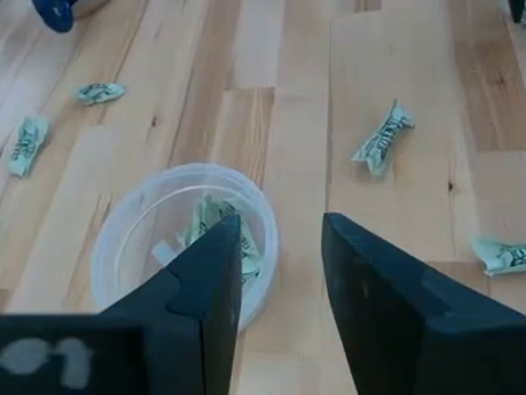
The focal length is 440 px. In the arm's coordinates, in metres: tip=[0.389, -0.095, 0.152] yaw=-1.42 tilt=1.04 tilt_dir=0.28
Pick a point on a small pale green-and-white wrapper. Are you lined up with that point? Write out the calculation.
Small pale green-and-white wrapper: pixel (509, 259)
Where the gripper would land if lowered straight down: (332, 376)
Error right in the image ≈ 0.100 m
Error up in the image ≈ 0.047 m
Image right, in the arm's axes = (cos(yaw), sin(yaw)) = (cos(-1.42), sin(-1.42)) = (0.150, -0.989)
Image up, in the arm's axes = (-sin(yaw), cos(yaw)) = (0.989, 0.150)
Move = error right · image right + error up · image up = 0.100 · (0.150, -0.989) + 0.047 · (0.989, 0.150) = (0.061, -0.092) m
New position = tip + move = (0.389, -0.095) + (0.061, -0.092) = (0.450, -0.187) m
Distance to move = √(0.061² + (-0.092)²) = 0.110 m
Lined up (within 0.02 m)? 0.110 ≥ 0.02, so no
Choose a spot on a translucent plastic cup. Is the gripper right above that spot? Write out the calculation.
Translucent plastic cup: pixel (146, 221)
Where the gripper would land if lowered straight down: (332, 376)
Error right in the image ≈ -0.102 m
Error up in the image ≈ 0.085 m
Image right, in the arm's axes = (cos(yaw), sin(yaw)) = (cos(-1.42), sin(-1.42)) = (0.150, -0.989)
Image up, in the arm's axes = (-sin(yaw), cos(yaw)) = (0.989, 0.150)
Move = error right · image right + error up · image up = -0.102 · (0.150, -0.989) + 0.085 · (0.989, 0.150) = (0.069, 0.114) m
New position = tip + move = (0.389, -0.095) + (0.069, 0.114) = (0.458, 0.019) m
Distance to move = √(0.069² + 0.114²) = 0.133 m
Lined up (within 0.02 m)? 0.133 ≥ 0.02, so no
